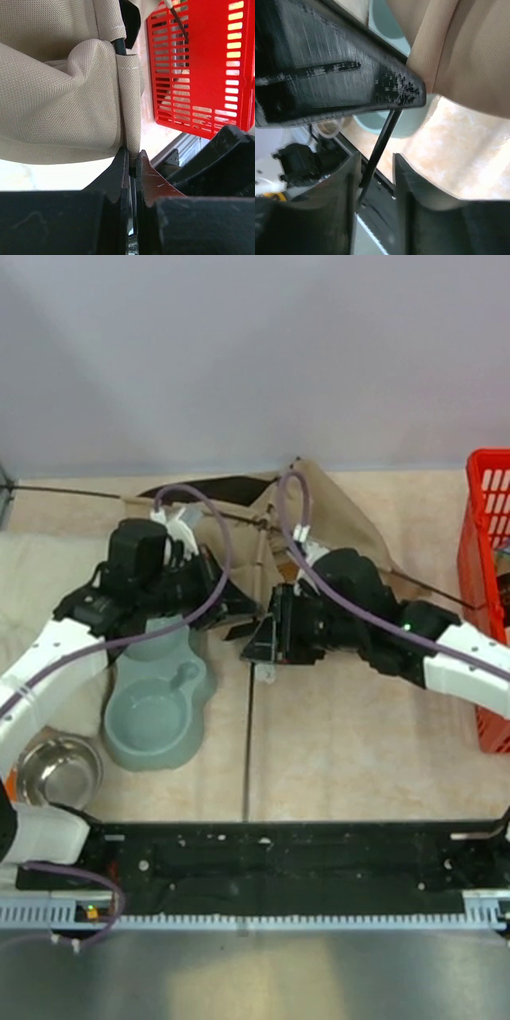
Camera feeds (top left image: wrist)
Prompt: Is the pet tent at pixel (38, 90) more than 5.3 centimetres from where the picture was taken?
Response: yep

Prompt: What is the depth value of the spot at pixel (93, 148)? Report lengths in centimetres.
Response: 13.7 centimetres

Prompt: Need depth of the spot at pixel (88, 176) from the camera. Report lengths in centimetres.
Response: 40.6 centimetres

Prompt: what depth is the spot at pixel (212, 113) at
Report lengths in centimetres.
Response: 43.0 centimetres

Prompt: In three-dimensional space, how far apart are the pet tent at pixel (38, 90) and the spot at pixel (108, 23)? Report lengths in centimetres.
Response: 5.6 centimetres

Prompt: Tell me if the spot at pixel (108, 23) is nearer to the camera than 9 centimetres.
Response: nope

